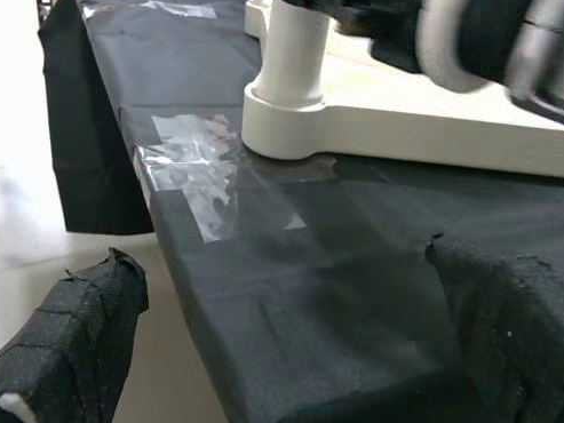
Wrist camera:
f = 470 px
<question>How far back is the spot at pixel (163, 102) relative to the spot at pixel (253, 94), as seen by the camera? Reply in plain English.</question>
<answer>Estimated 54 mm.</answer>
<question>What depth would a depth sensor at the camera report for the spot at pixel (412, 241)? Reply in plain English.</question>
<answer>Depth: 257 mm.</answer>
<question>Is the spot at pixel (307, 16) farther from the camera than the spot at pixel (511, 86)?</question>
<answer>Yes</answer>
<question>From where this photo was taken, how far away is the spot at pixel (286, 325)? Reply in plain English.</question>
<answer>189 mm or so.</answer>
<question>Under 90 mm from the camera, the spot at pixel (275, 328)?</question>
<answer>No</answer>
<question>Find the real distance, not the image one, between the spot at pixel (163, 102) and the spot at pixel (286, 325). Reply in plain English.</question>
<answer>About 242 mm.</answer>
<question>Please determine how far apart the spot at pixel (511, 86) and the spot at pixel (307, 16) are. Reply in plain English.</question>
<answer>About 152 mm, straight-line.</answer>
